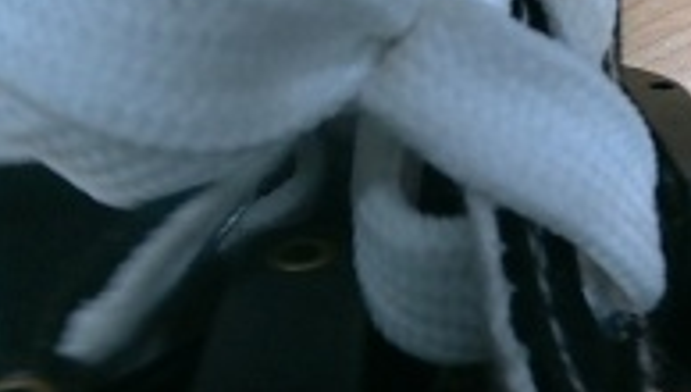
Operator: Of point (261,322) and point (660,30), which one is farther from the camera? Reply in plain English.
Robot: That would be point (660,30).
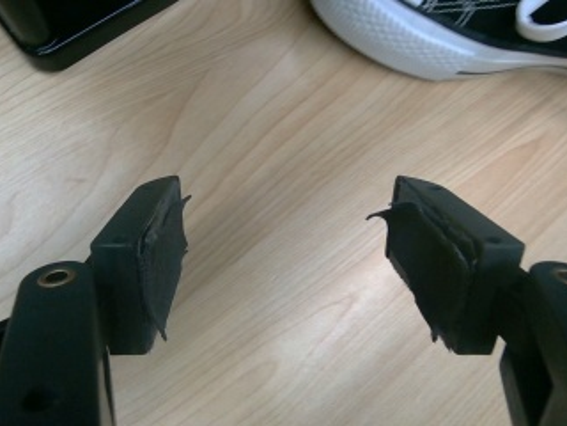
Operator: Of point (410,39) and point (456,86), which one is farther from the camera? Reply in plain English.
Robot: That would be point (456,86).
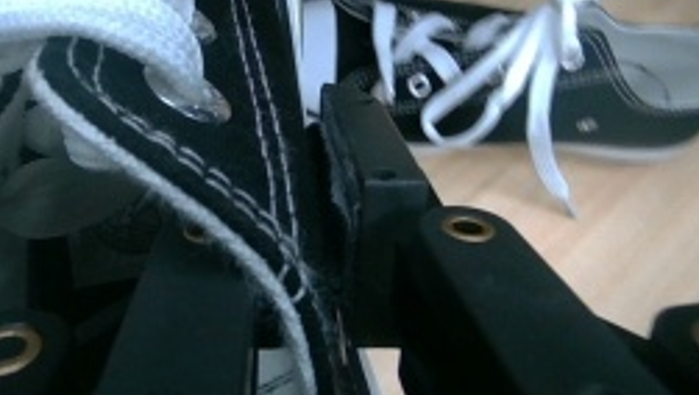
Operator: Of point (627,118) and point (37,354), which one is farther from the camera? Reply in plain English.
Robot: That would be point (627,118).
